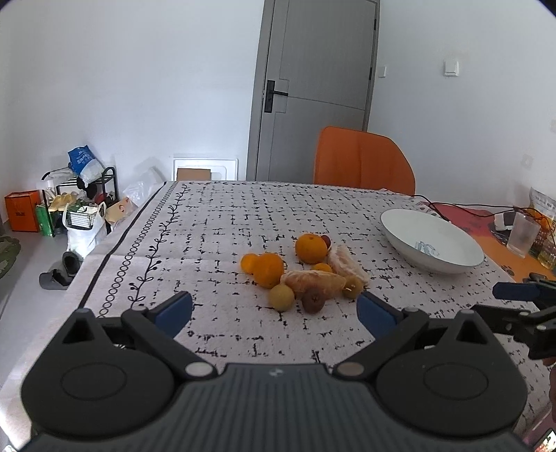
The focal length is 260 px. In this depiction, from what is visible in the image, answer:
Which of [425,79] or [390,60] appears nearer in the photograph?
[425,79]

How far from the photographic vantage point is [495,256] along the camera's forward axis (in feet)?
1.414

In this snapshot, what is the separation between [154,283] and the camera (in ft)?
0.870

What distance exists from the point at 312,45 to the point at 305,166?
0.923m

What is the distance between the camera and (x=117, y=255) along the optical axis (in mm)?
293

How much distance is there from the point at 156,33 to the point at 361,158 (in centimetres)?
158.5

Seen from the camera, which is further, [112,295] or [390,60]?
[390,60]

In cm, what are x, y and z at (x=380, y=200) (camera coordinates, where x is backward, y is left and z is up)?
(-60.9, -26.2, 8.1)

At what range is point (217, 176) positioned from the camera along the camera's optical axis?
1780mm

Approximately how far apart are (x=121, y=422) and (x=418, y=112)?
1622mm

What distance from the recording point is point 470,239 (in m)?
0.387

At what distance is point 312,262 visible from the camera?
33.4 centimetres

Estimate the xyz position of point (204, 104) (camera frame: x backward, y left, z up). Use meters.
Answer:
(-1.552, 0.485, 0.865)

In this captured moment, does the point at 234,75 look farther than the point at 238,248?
Yes

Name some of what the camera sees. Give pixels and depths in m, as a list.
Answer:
- orange chair [361,162]: 0.958 m

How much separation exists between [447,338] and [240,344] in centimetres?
18.1

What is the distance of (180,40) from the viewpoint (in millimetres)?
1295

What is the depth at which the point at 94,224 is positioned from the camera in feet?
4.325
